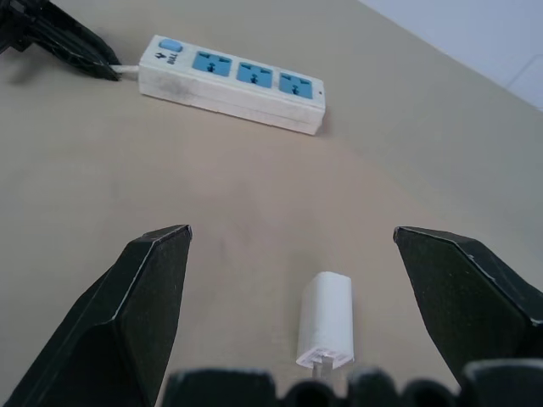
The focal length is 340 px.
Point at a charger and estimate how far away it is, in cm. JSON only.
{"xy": [327, 321], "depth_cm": 19.1}
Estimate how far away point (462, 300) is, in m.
0.07
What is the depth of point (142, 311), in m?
0.07
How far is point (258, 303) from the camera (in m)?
0.21
